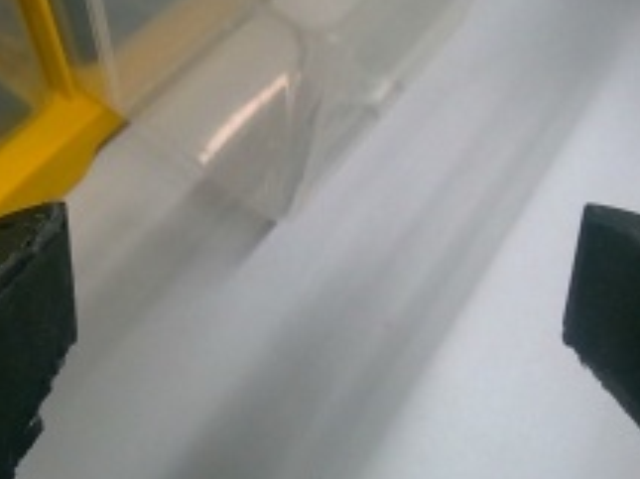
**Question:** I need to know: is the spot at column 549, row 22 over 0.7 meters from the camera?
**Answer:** No

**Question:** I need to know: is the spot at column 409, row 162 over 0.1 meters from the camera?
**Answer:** Yes

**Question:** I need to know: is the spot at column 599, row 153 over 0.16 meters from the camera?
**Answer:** Yes

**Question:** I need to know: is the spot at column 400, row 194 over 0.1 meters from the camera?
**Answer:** Yes

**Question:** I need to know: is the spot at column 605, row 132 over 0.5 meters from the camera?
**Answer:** No

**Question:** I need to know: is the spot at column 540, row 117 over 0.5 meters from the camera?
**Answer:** No

